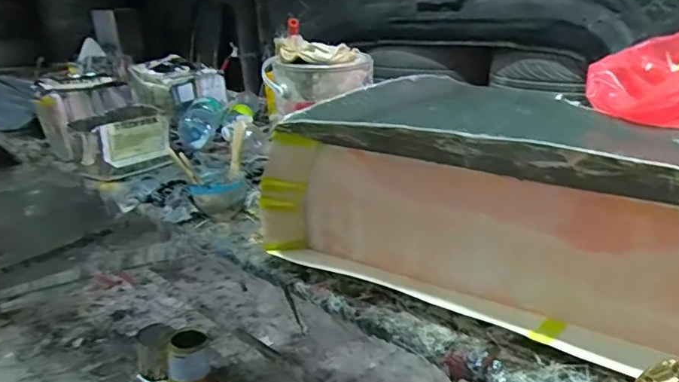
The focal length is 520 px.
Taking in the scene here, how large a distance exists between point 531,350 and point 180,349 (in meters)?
1.01

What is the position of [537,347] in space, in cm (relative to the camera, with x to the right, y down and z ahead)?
(17.4, 13.8, 45.4)

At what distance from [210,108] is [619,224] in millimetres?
982

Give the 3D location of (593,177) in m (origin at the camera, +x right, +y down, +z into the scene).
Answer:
(0.200, -0.011, 0.405)

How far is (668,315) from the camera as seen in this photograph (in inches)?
16.69

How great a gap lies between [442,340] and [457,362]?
0.03m

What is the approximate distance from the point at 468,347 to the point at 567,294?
10.6 centimetres

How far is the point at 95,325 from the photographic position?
1.72 metres

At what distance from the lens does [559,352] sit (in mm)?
438

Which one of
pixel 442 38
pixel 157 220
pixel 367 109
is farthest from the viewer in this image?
pixel 442 38

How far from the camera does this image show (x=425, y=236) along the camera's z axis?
0.55m

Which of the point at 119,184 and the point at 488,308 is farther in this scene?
the point at 119,184

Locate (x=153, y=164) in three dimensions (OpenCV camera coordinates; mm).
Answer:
(-351, -50, 993)

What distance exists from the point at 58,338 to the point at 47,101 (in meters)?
0.95

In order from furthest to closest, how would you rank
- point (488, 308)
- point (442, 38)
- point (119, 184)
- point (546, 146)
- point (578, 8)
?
point (442, 38)
point (578, 8)
point (119, 184)
point (488, 308)
point (546, 146)

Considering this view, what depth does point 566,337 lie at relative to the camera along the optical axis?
1.506 ft

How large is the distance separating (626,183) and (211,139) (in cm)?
90.0

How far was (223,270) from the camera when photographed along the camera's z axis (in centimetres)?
197.8

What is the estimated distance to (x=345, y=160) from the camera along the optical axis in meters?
0.55

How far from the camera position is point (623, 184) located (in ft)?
1.29

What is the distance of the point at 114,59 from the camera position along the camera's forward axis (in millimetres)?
1615

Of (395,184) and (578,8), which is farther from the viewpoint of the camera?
(578,8)

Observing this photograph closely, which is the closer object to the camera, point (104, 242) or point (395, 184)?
point (395, 184)
